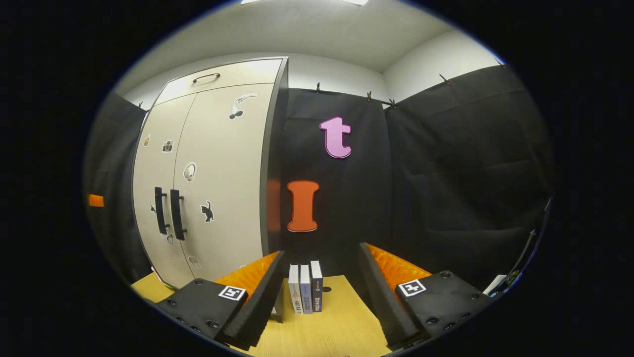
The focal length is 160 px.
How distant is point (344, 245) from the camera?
0.841 m

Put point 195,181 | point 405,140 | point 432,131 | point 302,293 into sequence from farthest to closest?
point 405,140 > point 432,131 > point 302,293 > point 195,181

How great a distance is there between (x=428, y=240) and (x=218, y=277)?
92.7 centimetres

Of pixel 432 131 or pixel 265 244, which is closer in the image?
pixel 265 244

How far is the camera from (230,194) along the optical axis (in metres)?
0.322

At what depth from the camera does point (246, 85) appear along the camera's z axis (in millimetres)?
338

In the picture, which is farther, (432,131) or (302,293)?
(432,131)

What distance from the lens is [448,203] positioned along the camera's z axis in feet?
1.840

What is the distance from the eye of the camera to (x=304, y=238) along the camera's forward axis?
2.688 feet

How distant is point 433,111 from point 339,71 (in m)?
1.031

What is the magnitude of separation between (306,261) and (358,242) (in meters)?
0.334

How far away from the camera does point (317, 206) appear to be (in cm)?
85.0

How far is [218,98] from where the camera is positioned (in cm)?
32.6

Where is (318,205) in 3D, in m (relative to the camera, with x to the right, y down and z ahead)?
(0.002, 0.140, 0.851)

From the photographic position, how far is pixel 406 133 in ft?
2.708

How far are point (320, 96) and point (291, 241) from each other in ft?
3.479

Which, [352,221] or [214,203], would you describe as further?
[352,221]

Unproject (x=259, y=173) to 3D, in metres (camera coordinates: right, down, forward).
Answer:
(-0.132, -0.022, 0.336)

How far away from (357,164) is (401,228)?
51.1 cm

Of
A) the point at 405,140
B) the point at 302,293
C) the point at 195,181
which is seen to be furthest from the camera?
the point at 405,140

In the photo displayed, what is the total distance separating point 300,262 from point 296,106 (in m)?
1.084

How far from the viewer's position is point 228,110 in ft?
1.076

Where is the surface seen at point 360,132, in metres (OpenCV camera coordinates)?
(0.270, -0.361, 0.929)
